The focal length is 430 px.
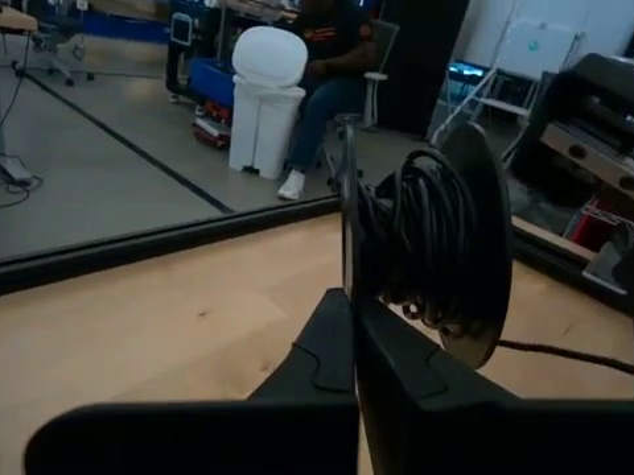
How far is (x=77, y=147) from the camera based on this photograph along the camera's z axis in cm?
264.7

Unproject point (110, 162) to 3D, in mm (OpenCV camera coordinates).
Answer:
(-1237, -446, 2554)

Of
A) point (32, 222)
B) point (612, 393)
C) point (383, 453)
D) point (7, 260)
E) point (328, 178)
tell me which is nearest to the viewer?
point (383, 453)

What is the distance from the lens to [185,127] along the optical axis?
352.6 cm

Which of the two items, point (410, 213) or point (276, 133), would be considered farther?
point (276, 133)

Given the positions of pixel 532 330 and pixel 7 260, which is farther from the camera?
pixel 532 330

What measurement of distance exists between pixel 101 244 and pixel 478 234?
0.339 metres

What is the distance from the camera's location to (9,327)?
0.279 meters

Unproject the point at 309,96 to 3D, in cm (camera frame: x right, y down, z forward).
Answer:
(-4.6, -91.2, 277.8)

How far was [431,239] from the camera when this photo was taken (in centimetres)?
10.2

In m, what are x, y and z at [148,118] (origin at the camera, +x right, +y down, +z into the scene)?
(-1.383, -0.982, 3.511)

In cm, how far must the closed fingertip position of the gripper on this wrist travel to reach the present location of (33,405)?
22.1

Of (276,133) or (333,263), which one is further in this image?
(276,133)

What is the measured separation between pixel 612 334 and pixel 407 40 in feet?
11.944

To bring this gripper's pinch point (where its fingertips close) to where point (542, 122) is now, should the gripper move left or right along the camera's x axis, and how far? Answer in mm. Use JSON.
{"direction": "right", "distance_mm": 75}

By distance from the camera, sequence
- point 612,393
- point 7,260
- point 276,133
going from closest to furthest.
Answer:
point 7,260 → point 612,393 → point 276,133

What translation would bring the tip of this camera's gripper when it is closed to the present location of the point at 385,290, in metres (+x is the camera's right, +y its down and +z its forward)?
(0.007, -0.006, 0.001)

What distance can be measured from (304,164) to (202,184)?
27.65 inches

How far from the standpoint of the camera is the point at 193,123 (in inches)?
134.01

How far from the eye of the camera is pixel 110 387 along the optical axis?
0.256 metres

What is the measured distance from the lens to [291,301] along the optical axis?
375 mm

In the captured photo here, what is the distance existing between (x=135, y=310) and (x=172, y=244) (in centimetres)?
9.3

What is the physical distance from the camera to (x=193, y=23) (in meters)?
3.474

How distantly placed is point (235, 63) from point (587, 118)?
267.8 centimetres

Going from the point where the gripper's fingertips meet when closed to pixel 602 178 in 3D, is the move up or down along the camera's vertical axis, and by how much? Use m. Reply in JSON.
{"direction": "up", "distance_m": 0.041}

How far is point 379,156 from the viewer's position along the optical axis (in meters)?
3.512

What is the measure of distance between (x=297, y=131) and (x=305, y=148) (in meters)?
0.138
